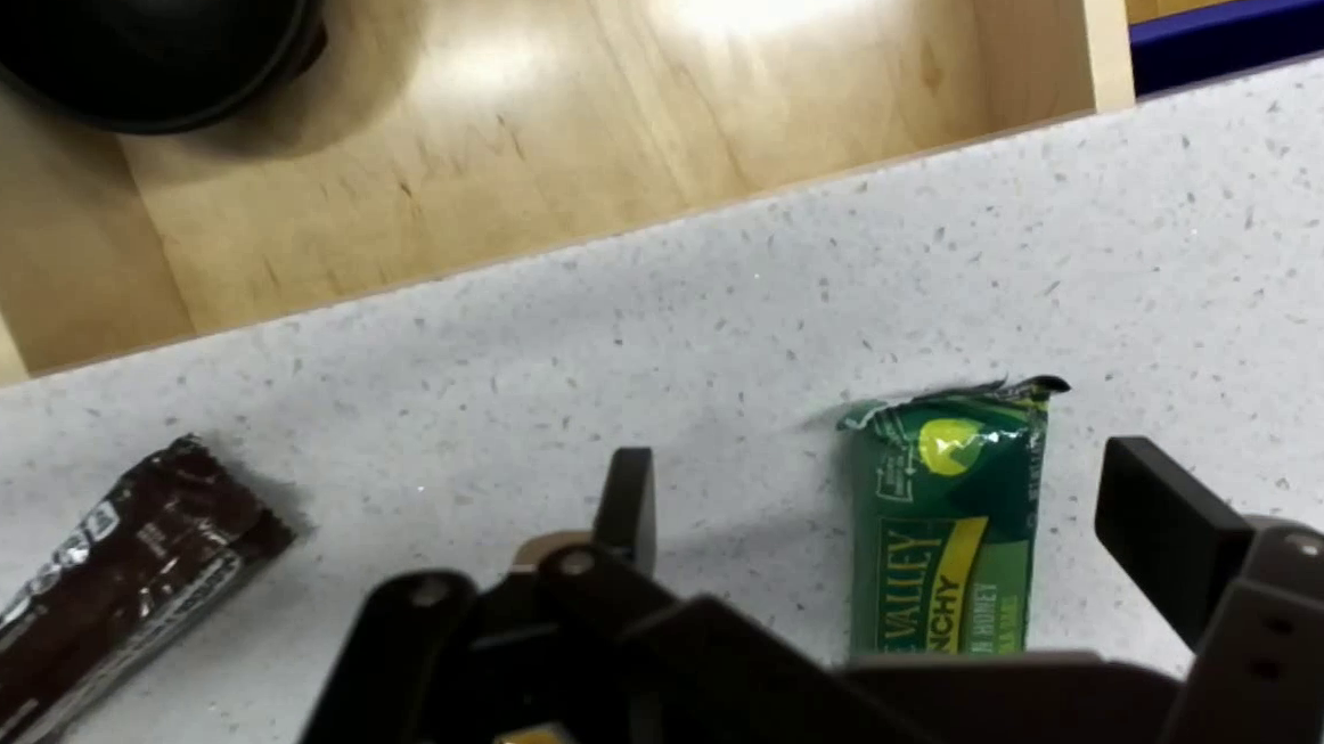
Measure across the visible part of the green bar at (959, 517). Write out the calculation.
True span ≈ 4.3 cm
Endpoints: (850, 523), (1038, 513)
Span in the image = √((1038 - 850)² + (523 - 513)²) = 188 px
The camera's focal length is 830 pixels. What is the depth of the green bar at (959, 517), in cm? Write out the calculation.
Distance from the camera = focal length × true span / span in the image = 830 × 4.3 / 188 = 19.0 cm
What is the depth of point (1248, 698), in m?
0.078
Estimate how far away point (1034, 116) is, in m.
0.299
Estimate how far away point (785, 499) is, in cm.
21.3
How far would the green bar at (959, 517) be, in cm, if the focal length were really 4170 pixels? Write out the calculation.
Distance from the camera = focal length × true span / span in the image = 4170 × 4.3 / 188 = 95.4 cm
